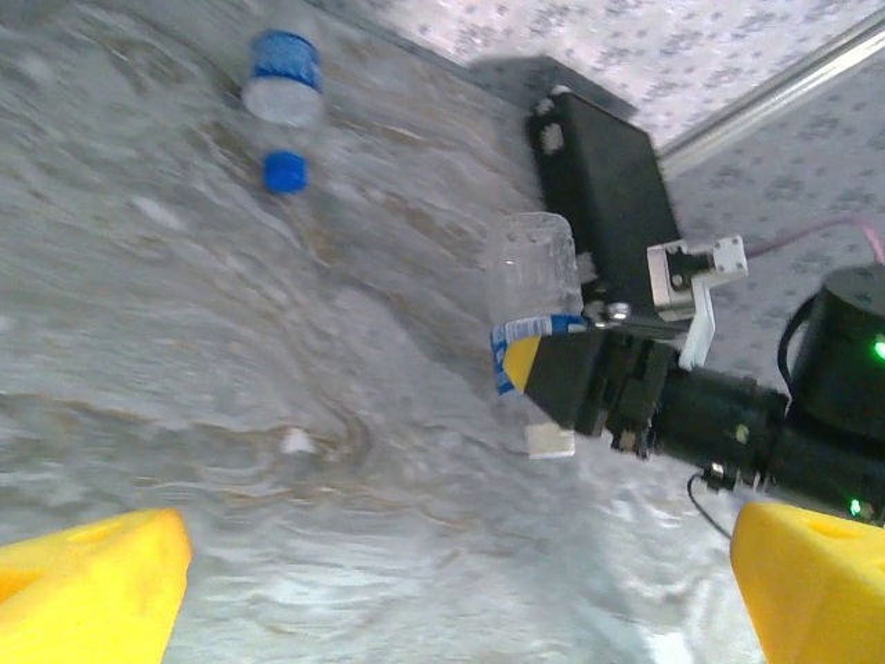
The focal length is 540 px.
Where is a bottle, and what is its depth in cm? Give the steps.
Pixel: (284, 86)
Edges: (242, 99), (319, 94)
Span in pixels = sqrt((319 - 242)^2 + (99 - 94)^2) = 77 px
Actual span: about 5.8 cm
Distance = focal length * actual span / span in pixels = 540 * 5.8 / 77 = 40.7 cm
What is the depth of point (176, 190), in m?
0.372
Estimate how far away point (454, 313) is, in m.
0.502
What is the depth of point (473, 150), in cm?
60.3
